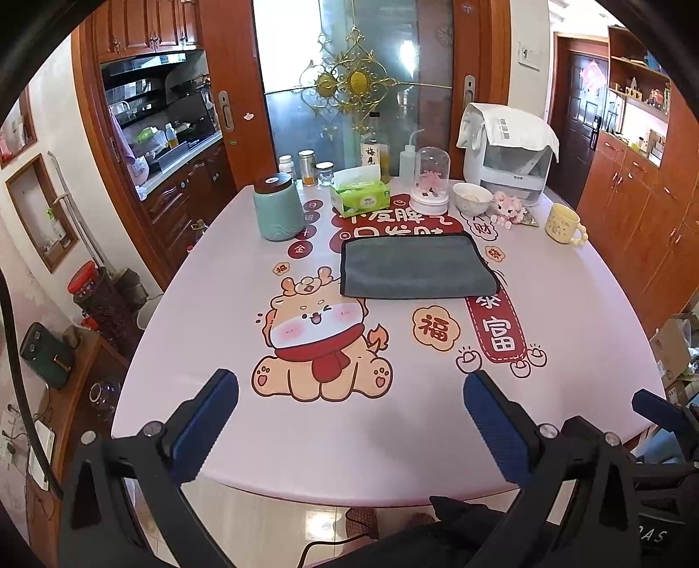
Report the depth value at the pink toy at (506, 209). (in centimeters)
58.7 cm
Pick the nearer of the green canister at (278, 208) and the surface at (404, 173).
The green canister at (278, 208)
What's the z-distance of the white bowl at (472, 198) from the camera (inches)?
25.2 in
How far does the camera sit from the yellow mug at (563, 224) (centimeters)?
52.4 cm
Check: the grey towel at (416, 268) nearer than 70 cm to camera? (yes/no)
Yes
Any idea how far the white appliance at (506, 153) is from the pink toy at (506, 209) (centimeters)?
18.3 cm
